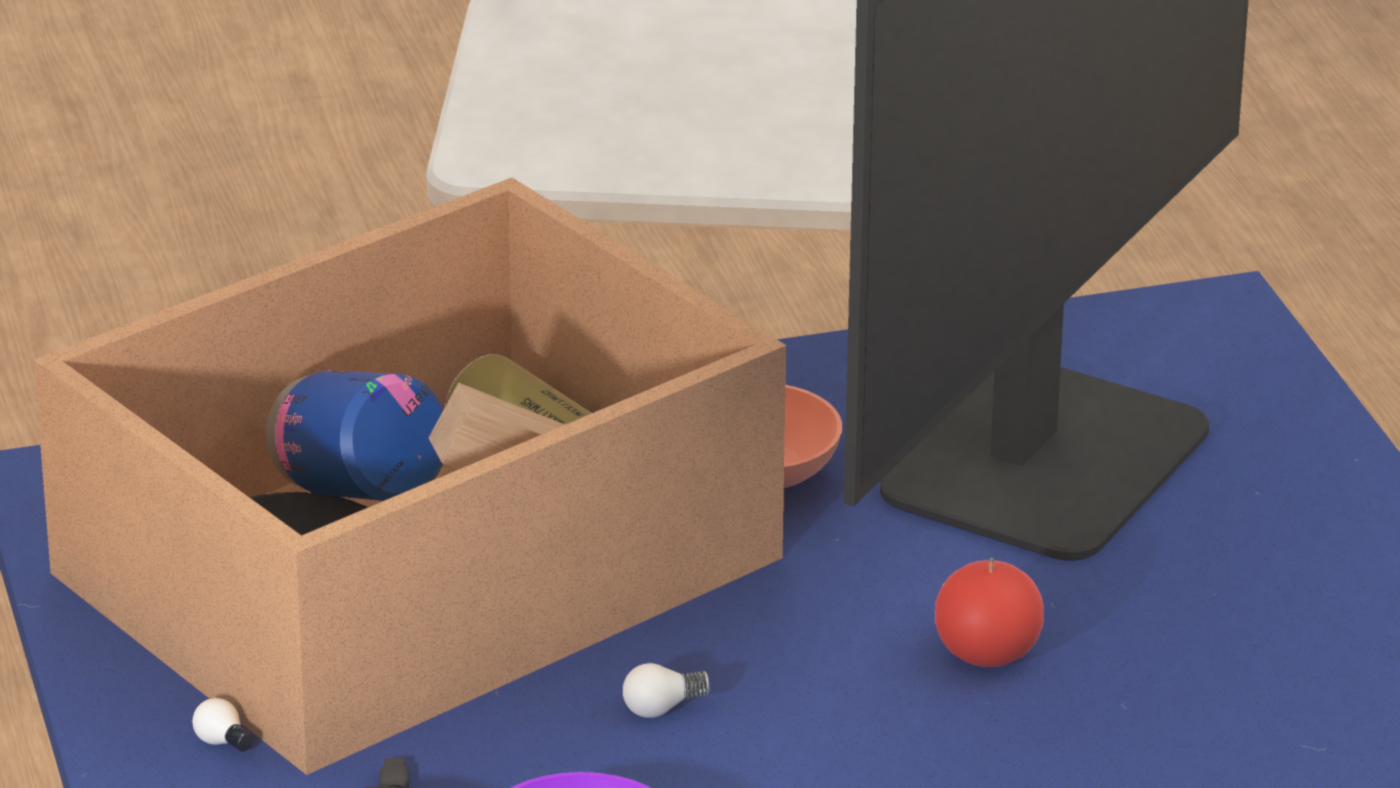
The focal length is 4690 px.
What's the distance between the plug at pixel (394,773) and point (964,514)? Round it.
Best guess: 0.5 metres.
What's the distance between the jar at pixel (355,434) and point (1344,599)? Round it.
Best guess: 0.7 metres.
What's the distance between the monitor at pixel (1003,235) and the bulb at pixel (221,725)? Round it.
Best guess: 0.6 metres.
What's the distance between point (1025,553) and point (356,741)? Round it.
Best guess: 0.5 metres.
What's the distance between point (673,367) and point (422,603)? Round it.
Best guess: 0.3 metres.
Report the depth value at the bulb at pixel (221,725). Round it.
Close to 3.0 metres.
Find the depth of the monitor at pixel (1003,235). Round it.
It's about 3.1 metres away.
